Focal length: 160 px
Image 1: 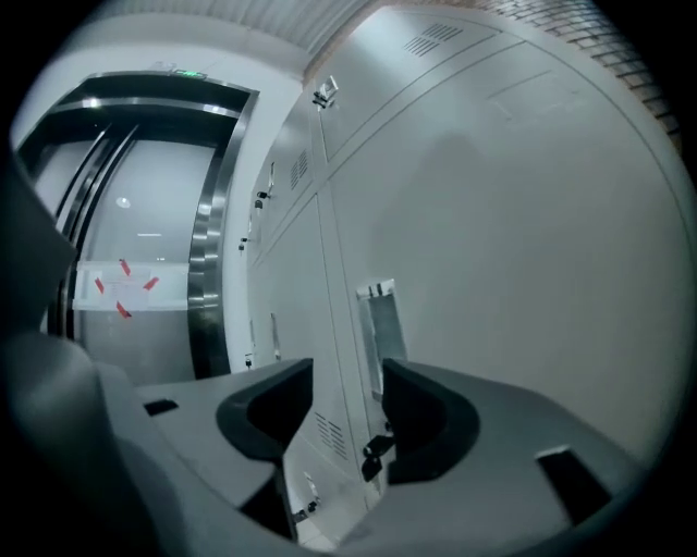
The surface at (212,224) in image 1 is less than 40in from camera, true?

Yes.

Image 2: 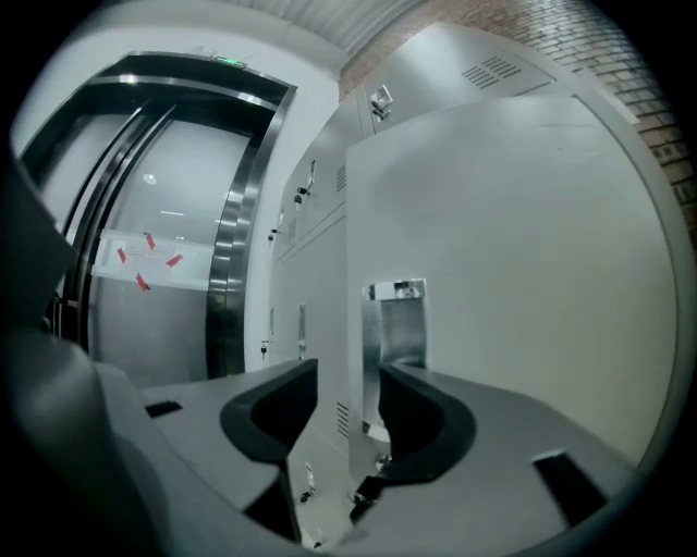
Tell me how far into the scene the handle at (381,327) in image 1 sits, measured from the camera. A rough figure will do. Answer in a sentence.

The handle at (381,327) in image 1 is at a depth of 5in.

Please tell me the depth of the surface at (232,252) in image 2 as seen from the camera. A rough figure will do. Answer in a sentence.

From where the picture was taken, the surface at (232,252) in image 2 is about 24in away.

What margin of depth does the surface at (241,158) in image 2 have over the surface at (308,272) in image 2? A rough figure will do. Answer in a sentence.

Relative to the camera, the surface at (241,158) in image 2 is deeper than the surface at (308,272) in image 2 by 20in.

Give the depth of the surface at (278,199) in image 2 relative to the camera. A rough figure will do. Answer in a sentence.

The photo places the surface at (278,199) in image 2 at a depth of 30in.

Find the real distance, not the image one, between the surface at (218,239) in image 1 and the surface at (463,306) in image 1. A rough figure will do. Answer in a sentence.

The 3D distance between the surface at (218,239) in image 1 and the surface at (463,306) in image 1 comes to 33in.

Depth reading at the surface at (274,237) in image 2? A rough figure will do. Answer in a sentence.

The depth of the surface at (274,237) in image 2 is 27in.

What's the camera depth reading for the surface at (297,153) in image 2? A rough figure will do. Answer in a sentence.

The camera's distance to the surface at (297,153) in image 2 comes out to 36in.

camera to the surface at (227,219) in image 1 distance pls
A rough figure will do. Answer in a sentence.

The camera's distance to the surface at (227,219) in image 1 comes out to 25in.

